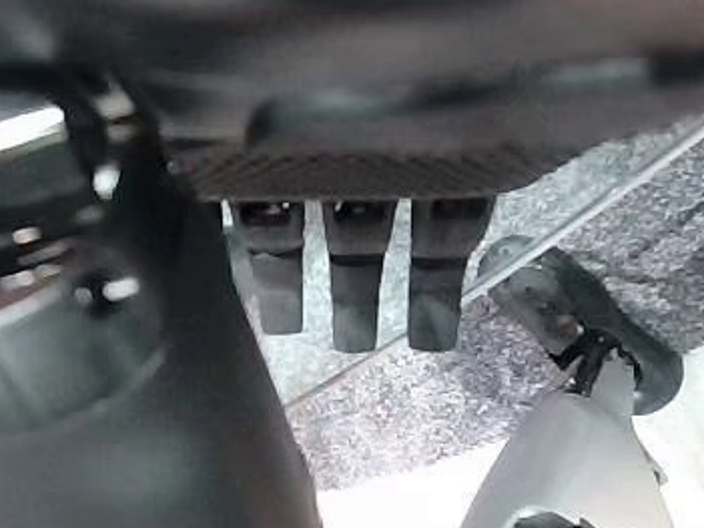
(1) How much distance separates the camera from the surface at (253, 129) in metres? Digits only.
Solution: 0.065
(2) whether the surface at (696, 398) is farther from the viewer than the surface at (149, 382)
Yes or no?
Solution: yes
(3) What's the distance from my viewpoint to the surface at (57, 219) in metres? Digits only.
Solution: 0.057
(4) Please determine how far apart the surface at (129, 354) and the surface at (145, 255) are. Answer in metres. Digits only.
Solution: 0.010
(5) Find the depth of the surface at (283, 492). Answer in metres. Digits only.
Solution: 0.077
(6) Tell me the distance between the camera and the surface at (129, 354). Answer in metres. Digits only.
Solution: 0.060
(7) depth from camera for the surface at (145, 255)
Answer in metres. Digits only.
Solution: 0.061
